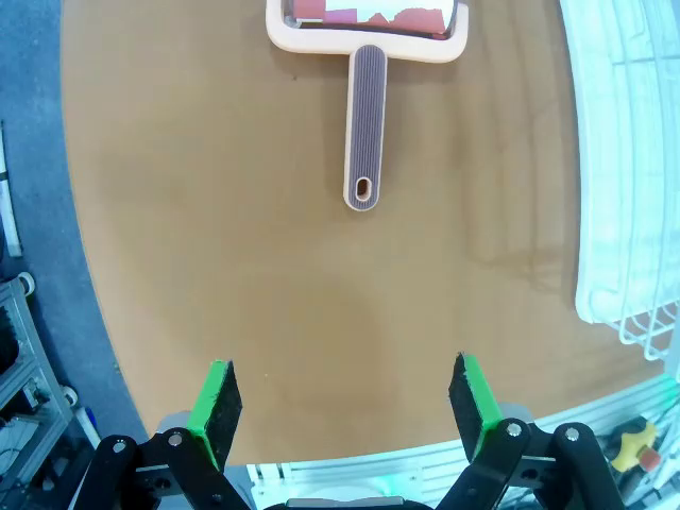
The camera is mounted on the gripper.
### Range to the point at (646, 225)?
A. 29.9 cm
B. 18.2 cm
A. 29.9 cm

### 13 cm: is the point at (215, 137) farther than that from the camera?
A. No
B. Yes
B. Yes

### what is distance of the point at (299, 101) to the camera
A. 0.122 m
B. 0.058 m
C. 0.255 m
C. 0.255 m

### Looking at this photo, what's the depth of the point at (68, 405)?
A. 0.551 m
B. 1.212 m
B. 1.212 m

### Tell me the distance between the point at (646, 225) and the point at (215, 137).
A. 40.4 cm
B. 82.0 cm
A. 40.4 cm

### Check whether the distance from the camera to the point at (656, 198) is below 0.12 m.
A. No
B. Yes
A. No

